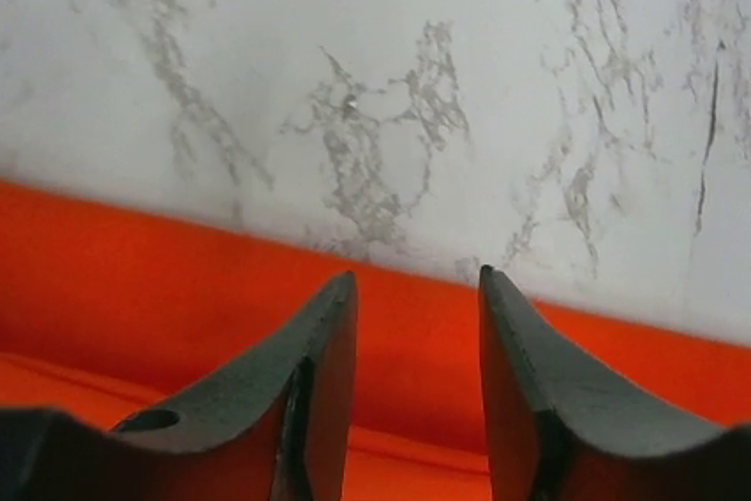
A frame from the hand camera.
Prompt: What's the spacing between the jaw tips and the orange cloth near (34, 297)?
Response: around 12.4cm

